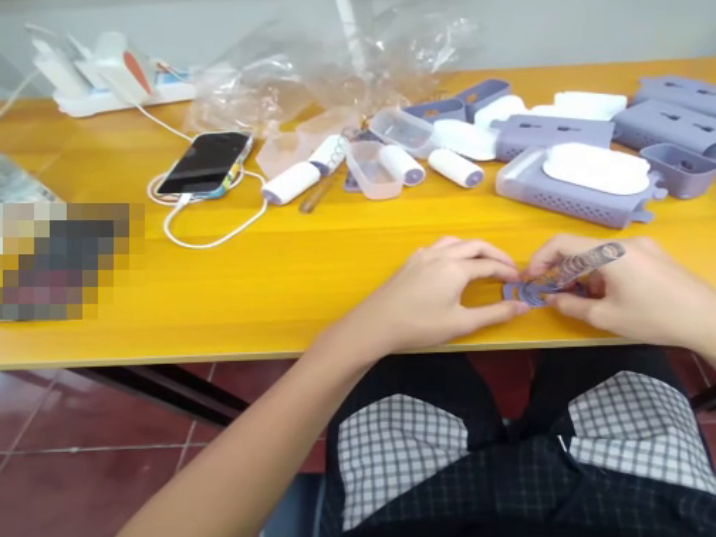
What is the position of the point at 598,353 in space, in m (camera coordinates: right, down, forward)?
(0.323, 0.151, 0.551)

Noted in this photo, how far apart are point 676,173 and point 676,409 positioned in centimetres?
31.7

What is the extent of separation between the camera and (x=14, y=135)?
2.410 feet

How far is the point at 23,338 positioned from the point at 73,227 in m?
0.14

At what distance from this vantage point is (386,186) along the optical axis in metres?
0.48

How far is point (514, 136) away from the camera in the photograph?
465mm

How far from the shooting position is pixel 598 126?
453 millimetres

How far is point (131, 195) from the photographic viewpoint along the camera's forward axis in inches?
23.21

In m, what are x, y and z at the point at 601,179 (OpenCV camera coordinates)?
(0.211, -0.104, 0.372)

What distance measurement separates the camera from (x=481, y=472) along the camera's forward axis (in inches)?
15.12

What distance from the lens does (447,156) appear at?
476 millimetres

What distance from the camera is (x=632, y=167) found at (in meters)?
0.36

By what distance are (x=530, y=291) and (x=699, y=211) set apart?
0.20 m

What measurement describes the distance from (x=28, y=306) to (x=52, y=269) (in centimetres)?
4.7

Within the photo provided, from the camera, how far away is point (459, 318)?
30.6cm

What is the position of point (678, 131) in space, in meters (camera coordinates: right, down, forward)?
(0.327, -0.189, 0.429)
